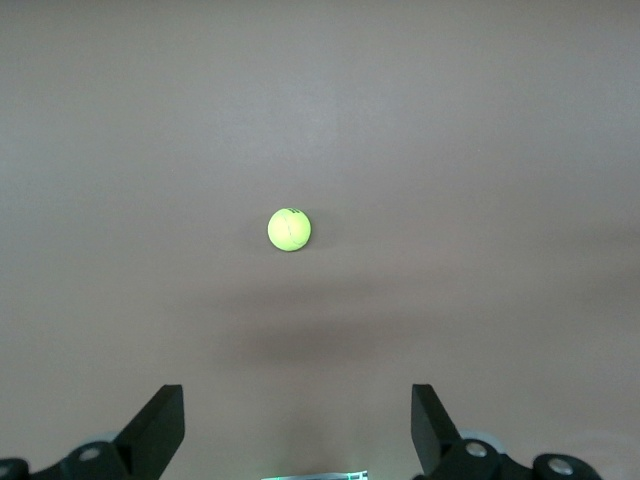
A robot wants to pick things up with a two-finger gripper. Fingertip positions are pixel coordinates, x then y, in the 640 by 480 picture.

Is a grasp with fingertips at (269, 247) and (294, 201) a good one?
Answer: Yes

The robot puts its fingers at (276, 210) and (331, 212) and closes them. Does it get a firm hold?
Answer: No

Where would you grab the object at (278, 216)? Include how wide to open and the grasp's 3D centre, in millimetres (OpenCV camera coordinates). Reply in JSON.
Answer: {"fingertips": [[266, 215], [312, 242]], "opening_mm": 84, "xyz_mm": [-52, -24, 607]}

